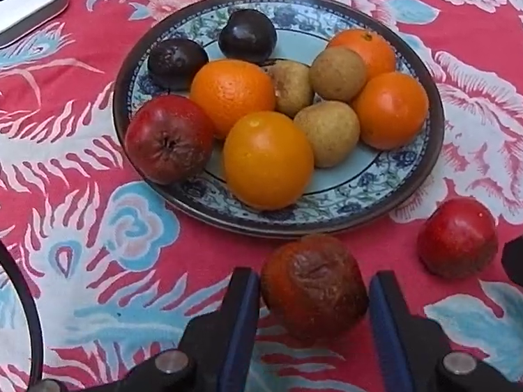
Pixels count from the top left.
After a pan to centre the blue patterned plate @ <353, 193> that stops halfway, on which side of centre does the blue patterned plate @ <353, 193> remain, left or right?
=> Right
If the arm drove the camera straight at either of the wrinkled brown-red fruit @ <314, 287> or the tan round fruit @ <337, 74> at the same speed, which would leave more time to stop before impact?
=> The tan round fruit
